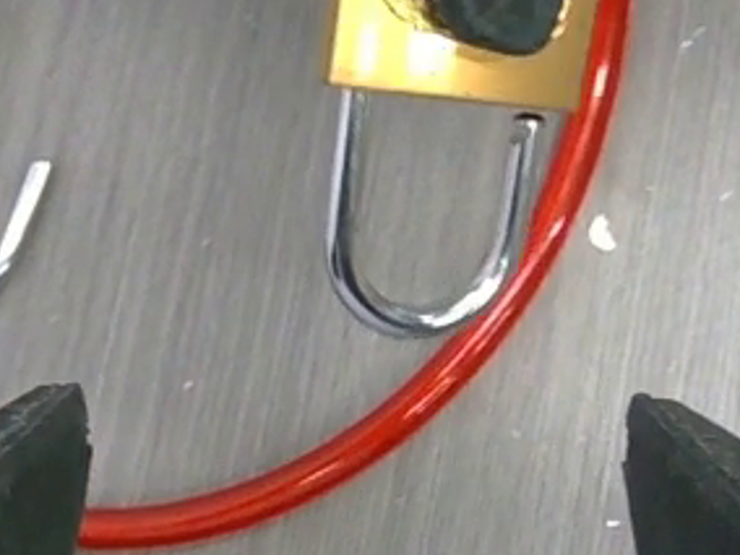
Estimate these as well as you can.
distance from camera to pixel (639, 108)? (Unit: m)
0.336 m, roughly.
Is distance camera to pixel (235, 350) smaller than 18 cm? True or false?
false
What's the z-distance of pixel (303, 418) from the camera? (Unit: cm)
Roughly 33.6 cm.
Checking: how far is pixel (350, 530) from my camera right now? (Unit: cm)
Its depth is about 32.8 cm.
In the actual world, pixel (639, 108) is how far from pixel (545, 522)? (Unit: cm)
roughly 12.5 cm
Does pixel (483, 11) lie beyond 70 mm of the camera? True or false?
true
